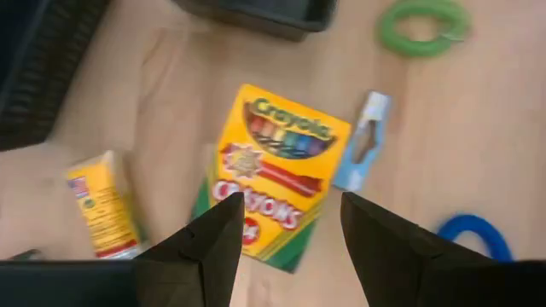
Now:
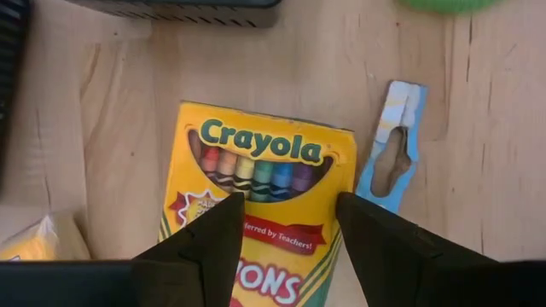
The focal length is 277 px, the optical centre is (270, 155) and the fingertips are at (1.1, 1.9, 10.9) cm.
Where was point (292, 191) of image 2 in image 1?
[307, 154]
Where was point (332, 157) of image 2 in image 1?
[336, 136]
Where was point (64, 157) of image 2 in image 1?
[120, 109]
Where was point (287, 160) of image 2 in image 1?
[307, 134]
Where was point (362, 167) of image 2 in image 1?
[348, 143]
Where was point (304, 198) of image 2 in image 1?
[313, 159]
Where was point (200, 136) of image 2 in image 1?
[251, 108]
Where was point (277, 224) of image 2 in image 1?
[293, 174]
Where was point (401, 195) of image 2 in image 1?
[369, 164]
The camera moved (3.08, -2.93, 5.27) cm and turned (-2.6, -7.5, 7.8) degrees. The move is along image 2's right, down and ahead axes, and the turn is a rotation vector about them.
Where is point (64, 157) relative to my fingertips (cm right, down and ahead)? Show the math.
In image 1: (120, 109)
Lens distortion: small
Without the rotation = (120, 109) rotated by (2.6, 7.5, -7.8) degrees = (158, 117)
Shift in x = 158 - 64 = 94 px
Pixels from centre = 158 - 270 = -112 px
Depth = (focal length · move right - pixels from centre · move ahead) / shift = (277 · 3.08 - (-112) · 5.27) / 94 = (853.16 - (-590.24)) / 94 = 1443.4 / 94 = 15.4 cm
Right of the camera = (x - centre x) · depth / focal length = (64 - 270) · 15.4 / 277 = -11.5 cm
Down from the camera = (y - centre y) · depth / focal length = (157 - 155) · 15.4 / 277 = 0.1 cm
From the fingertips = (right, down, depth) - fingertips = (-11.5, 0.1, 15.4) - (1.1, 1.9, 10.9) = (-12.6, -1.8, 4.5) cm
Is that point where the fingertips would close? no
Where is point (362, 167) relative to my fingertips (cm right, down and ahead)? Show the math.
In image 1: (348, 143)
Lens distortion: small
Without the rotation = (348, 143) rotated by (2.6, 7.5, -7.8) degrees = (386, 116)
Shift in y = 116 - 167 = -51 px
Pixels from centre = 116 - 155 = -39 px
Depth = (focal length · move down - pixels from centre · move ahead) / shift = (277 · (-2.93) - (-39) · 5.27) / (-51) = (-811.61 - (-205.53)) / (-51) = -606.08 / (-51) = 11.9 cm
Right of the camera = (x - centre x) · depth / focal length = (362 - 270) · 11.9 / 277 = 4.0 cm
Down from the camera = (y - centre y) · depth / focal length = (167 - 155) · 11.9 / 277 = 0.5 cm
From the fingertips = (right, down, depth) - fingertips = (4.0, 0.5, 11.9) - (1.1, 1.9, 10.9) = (2.9, -1.4, 1.0) cm
Is that point where the fingertips would close? maybe
